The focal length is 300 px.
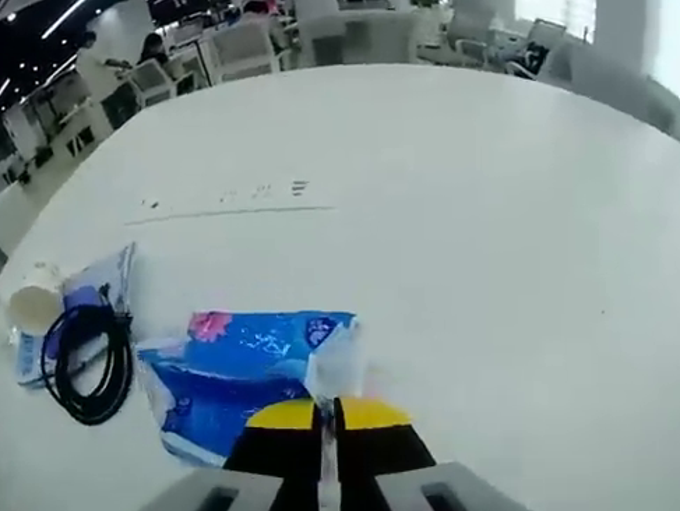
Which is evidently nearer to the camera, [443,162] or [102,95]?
[443,162]

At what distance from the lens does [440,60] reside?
1916 mm

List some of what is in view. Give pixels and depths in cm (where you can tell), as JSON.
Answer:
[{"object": "flat pack", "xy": [116, 274], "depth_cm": 23.3}, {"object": "blue tissue pack", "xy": [231, 374], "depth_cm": 12.3}, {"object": "cup", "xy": [32, 299]}, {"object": "table", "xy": [503, 219], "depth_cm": 25.3}, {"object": "coil", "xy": [84, 360], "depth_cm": 18.2}]

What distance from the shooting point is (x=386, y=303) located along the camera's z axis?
0.210 meters

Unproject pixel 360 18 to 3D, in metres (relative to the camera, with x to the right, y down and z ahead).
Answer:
(0.092, -0.909, 0.861)

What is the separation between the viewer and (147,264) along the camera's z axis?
0.859 ft

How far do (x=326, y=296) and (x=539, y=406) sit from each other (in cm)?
17.6

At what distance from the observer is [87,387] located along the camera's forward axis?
0.566 ft

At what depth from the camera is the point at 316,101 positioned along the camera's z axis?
489mm

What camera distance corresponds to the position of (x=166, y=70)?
6.359 ft

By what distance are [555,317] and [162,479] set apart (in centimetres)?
31.2

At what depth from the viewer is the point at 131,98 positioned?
2.368m

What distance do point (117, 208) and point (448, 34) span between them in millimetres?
2614

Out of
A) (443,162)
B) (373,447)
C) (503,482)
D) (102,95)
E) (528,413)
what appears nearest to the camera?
(373,447)

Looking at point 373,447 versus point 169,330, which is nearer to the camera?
point 373,447

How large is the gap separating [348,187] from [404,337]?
0.171 m

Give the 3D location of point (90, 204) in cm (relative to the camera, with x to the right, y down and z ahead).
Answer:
(-44.2, -10.0, 38.2)

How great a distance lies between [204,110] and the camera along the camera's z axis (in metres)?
0.557
